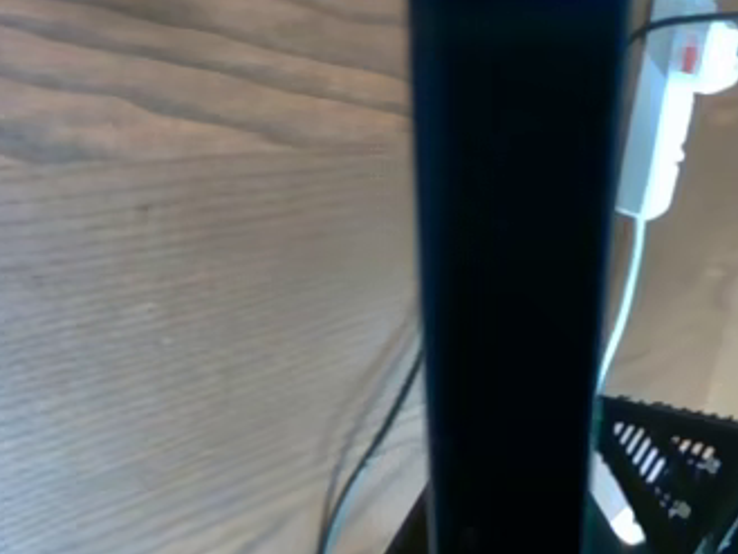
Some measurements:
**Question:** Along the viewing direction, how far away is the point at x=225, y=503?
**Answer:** 0.337 metres

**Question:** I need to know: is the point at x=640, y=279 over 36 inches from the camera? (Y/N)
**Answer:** N

